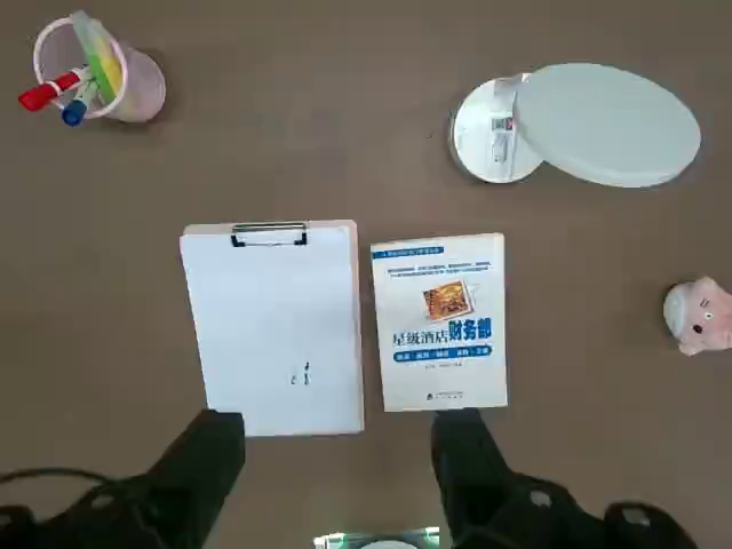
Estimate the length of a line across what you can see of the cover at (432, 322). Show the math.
Physical size ≈ 16.9 cm
Edge pixels: (378, 326), (505, 319)
Apparent size = √((505 - 378)² + (326 - 319)²) = 127 px
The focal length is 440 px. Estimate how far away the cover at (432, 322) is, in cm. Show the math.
Distance = focal length · physical size / apparent size = 440 · 16.9 / 127 = 58.6 cm
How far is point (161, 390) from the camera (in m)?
0.626
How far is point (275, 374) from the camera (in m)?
0.616
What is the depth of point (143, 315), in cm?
59.7
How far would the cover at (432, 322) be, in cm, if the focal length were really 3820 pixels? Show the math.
Distance = focal length · physical size / apparent size = 3820 · 16.9 / 127 = 508.3 cm
